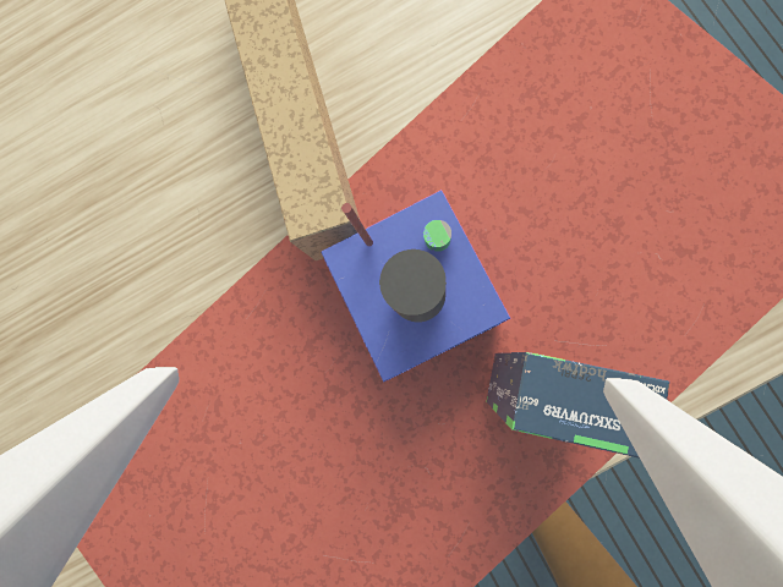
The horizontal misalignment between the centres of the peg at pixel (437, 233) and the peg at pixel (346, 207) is 1.6 in.
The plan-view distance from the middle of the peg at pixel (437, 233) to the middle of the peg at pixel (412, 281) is 1.4 in.
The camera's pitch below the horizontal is 81 deg.
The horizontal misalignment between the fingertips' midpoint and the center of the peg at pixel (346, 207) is 3.0 in.
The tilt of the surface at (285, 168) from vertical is 90 deg.
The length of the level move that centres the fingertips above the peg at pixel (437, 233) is 2.9 in.
